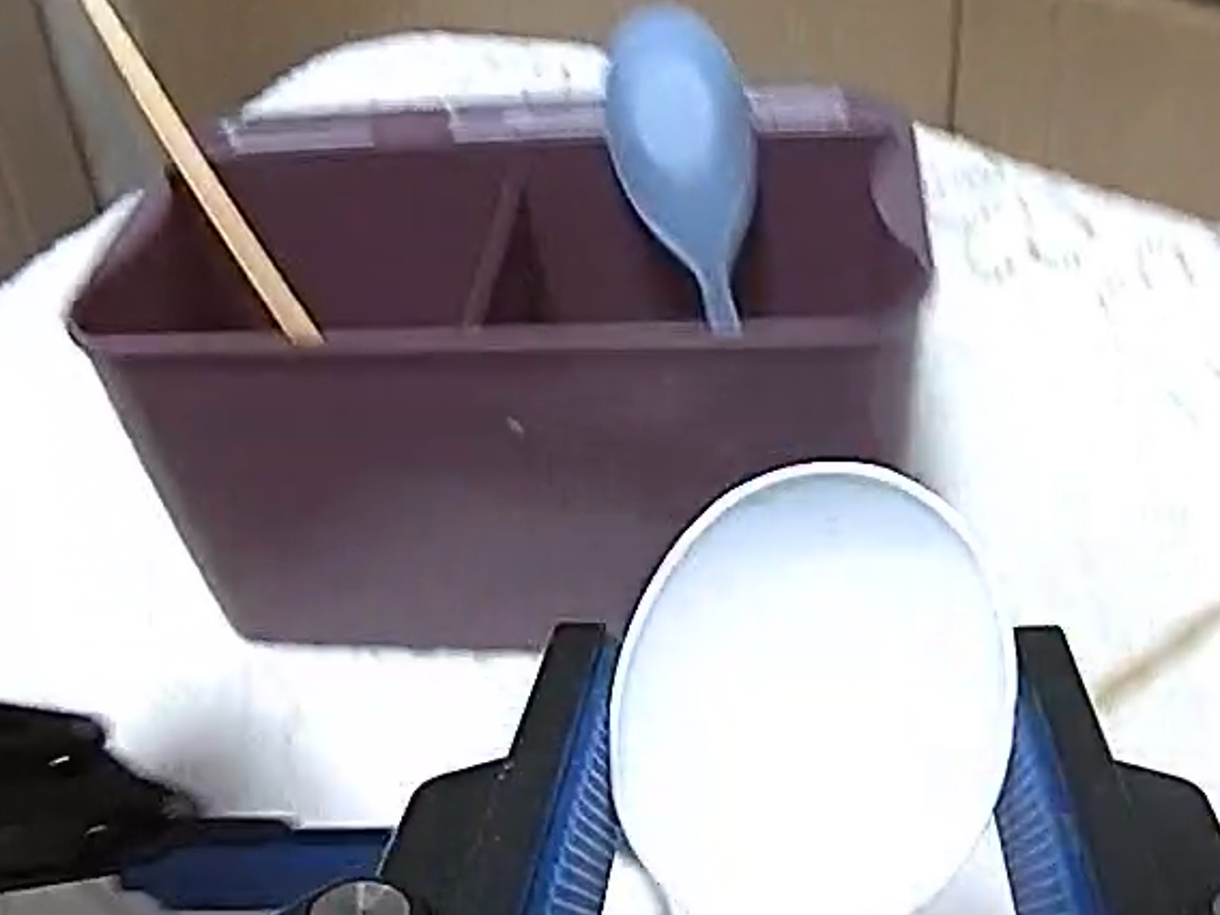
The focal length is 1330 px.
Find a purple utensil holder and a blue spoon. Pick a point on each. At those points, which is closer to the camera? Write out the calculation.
Purple utensil holder: pixel (518, 402), depth ~ 26.1 cm
Blue spoon: pixel (675, 84), depth ~ 30.0 cm
Comparison: 26.1 < 30.0
Closer to the camera: purple utensil holder
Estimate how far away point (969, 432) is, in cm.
37.7
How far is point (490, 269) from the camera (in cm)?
30.6
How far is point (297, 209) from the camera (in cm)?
31.9
